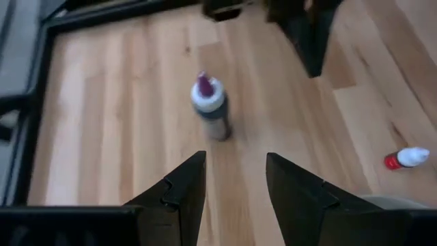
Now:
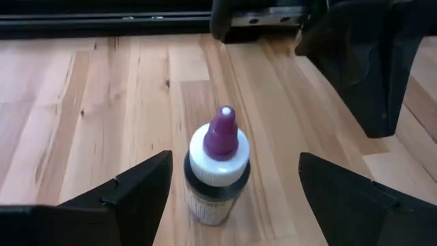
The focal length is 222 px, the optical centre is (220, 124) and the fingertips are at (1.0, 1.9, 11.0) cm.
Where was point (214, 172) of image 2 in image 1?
[205, 104]
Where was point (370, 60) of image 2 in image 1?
[300, 29]
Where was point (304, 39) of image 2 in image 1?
[267, 15]
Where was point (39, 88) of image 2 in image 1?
[106, 64]
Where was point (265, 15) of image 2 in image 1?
[235, 4]
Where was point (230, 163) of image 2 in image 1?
[211, 99]
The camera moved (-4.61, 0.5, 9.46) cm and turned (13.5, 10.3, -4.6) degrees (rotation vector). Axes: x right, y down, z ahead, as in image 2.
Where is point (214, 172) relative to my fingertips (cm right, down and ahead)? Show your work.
Match in image 1: (205, 104)
Lens distortion: small
With the camera's turn undone = (205, 104) rotated by (-13.5, -10.3, 4.6) degrees = (163, 154)
Disparity in x = 163 - 214 = -51 px
Pixels from centre = 163 - 220 = -57 px
Depth = (focal length * move right - pixels from centre * move ahead) / disparity = (222 * (-4.61) - (-57) * 9.46) / (-51) = (-1023.42 - (-539.22)) / (-51) = -484.2 / (-51) = 9.5 cm
Right of the camera = (x - centre x) * depth / focal length = (214 - 220) * 9.5 / 222 = -0.3 cm
Down from the camera = (y - centre y) * depth / focal length = (172 - 124) * 9.5 / 222 = 2.1 cm
From the fingertips = (right, down, depth) - fingertips = (-0.3, 2.1, 9.5) - (1.0, 1.9, 11.0) = (-1.3, 0.2, -1.5) cm
Between the fingers? yes
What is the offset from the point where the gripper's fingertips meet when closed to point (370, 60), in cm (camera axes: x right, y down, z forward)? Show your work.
Match in image 1: (300, 29)
Lens distortion: small
With the camera's turn undone = (300, 29) rotated by (-13.5, -10.3, 4.6) degrees = (258, 93)
Disparity in x = 258 - 370 = -112 px
Pixels from centre = 258 - 220 = 38 px
Depth = (focal length * move right - pixels from centre * move ahead) / disparity = (222 * (-4.61) - 38 * 9.46) / (-112) = (-1023.42 - 359.48) / (-112) = -1382.9 / (-112) = 12.3 cm
Right of the camera = (x - centre x) * depth / focal length = (370 - 220) * 12.3 / 222 = 8.3 cm
Down from the camera = (y - centre y) * depth / focal length = (60 - 124) * 12.3 / 222 = -3.5 cm
From the fingertips = (right, down, depth) - fingertips = (8.3, -3.5, 12.3) - (1.0, 1.9, 11.0) = (7.3, -5.4, 1.3) cm
Between the fingers? no
